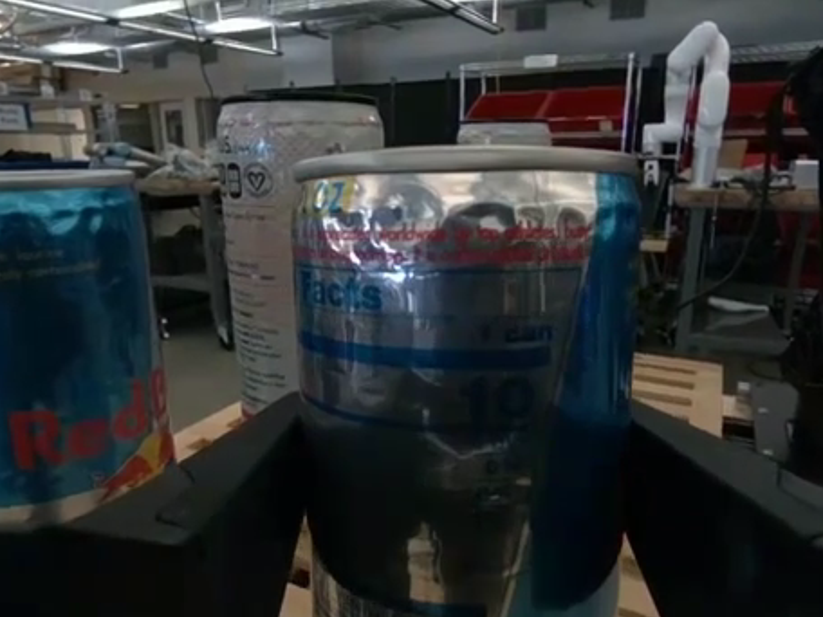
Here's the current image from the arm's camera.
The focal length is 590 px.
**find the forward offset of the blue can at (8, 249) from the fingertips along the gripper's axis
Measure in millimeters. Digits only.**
14

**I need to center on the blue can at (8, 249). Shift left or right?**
left

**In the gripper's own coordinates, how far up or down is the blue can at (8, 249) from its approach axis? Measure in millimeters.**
up: 31

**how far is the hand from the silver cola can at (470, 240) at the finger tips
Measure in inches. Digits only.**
1.9

